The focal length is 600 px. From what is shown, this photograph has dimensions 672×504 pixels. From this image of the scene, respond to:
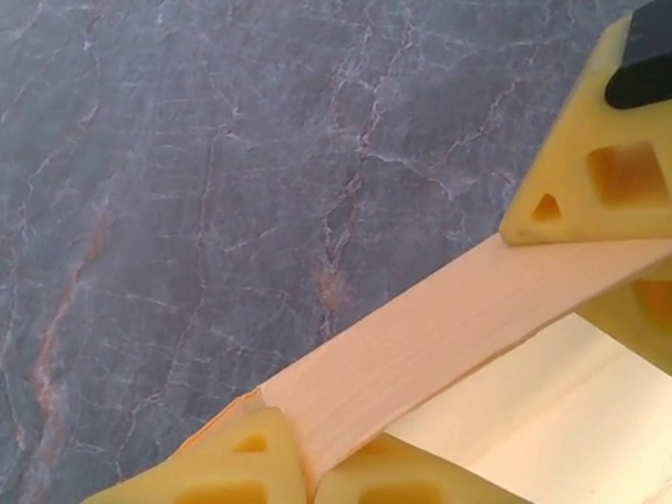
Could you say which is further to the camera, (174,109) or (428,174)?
(174,109)

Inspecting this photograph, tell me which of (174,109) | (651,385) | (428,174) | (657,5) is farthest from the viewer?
(174,109)

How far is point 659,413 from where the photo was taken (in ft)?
0.652

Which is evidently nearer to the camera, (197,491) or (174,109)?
(197,491)

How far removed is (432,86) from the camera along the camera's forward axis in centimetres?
26.4

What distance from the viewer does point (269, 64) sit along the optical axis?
27.4cm

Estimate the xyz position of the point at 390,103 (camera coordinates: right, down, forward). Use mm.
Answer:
(23, -65, 262)

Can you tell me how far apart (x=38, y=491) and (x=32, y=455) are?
12 mm

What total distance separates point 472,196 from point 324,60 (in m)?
0.094

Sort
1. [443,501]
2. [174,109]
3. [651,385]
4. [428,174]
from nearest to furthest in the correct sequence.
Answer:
[443,501]
[651,385]
[428,174]
[174,109]

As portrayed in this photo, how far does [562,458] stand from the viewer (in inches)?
7.91

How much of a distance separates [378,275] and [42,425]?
0.445 ft

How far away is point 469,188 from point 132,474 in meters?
0.165

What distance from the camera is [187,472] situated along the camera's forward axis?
2.85 inches

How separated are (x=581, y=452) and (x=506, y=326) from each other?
0.450 feet

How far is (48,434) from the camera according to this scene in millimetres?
214

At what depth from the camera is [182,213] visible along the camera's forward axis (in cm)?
24.6

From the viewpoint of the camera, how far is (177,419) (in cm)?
21.4

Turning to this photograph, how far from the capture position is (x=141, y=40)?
285mm

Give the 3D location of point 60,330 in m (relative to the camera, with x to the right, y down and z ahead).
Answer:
(-0.108, 0.031, 0.229)

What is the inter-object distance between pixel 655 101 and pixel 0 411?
9.09 inches

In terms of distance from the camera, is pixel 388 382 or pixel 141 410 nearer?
pixel 388 382

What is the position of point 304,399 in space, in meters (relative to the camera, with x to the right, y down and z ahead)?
(-0.005, 0.022, 0.092)
